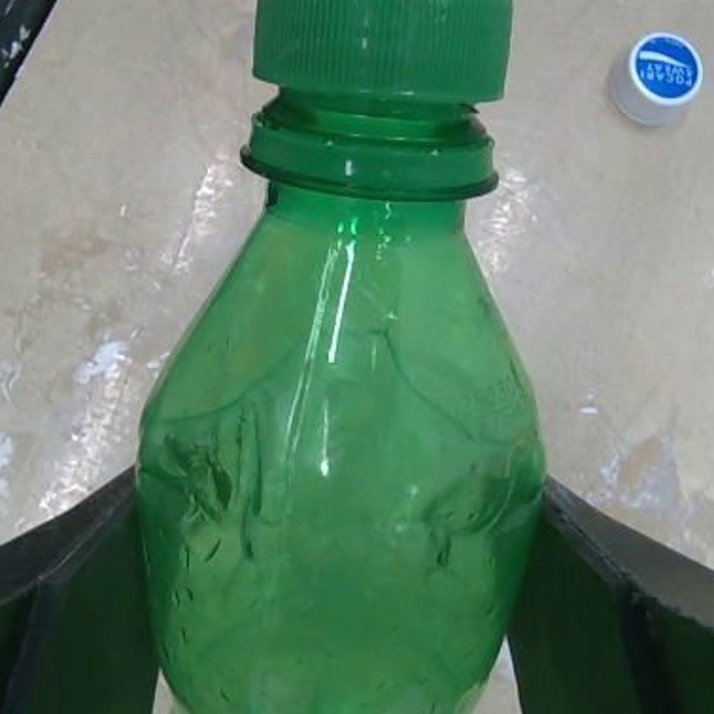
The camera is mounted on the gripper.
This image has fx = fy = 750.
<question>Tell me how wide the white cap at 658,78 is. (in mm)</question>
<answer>33</answer>
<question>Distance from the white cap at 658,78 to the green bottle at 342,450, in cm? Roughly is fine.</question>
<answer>25</answer>
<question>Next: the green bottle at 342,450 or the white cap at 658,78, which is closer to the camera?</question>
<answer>green bottle</answer>
